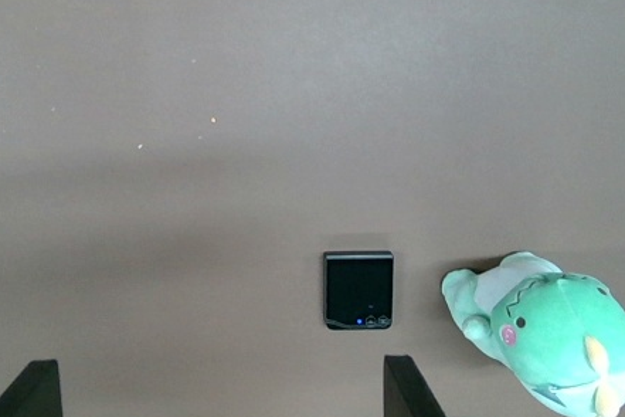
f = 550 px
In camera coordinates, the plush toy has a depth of 41.3 centimeters.
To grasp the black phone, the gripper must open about 7.0 centimeters.
